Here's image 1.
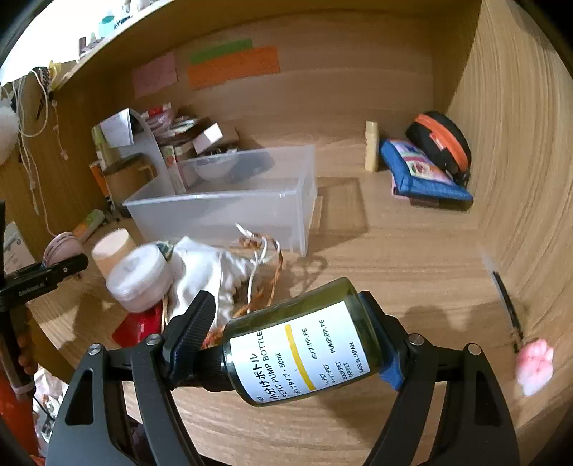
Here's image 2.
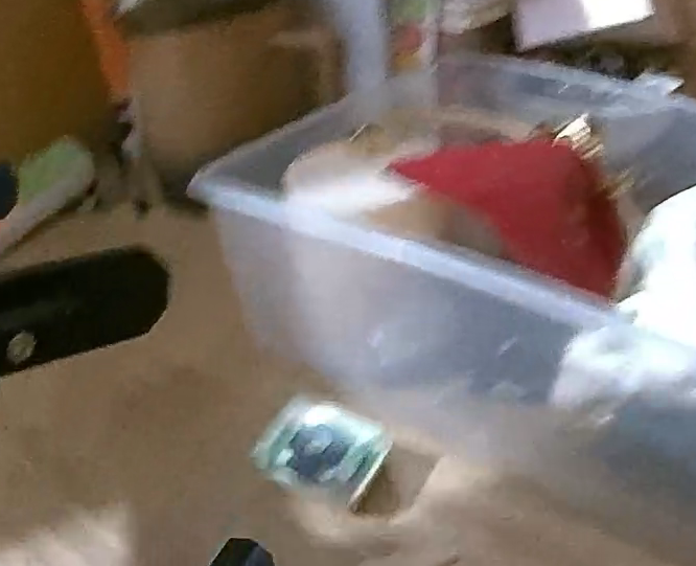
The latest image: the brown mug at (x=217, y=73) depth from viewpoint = 12 inches
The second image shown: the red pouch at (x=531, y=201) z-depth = 7 inches
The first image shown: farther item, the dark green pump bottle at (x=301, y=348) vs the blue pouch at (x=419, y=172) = the blue pouch
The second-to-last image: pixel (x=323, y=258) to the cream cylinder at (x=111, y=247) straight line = 9 inches
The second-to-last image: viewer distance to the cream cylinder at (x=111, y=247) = 7 inches
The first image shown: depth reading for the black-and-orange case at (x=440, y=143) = 9 inches
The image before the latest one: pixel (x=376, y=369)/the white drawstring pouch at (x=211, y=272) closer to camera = pixel (x=376, y=369)
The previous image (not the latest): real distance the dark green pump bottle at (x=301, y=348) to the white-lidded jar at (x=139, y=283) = 6 inches
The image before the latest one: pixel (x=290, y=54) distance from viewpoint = 13 inches
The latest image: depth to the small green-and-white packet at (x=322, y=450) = 7 inches
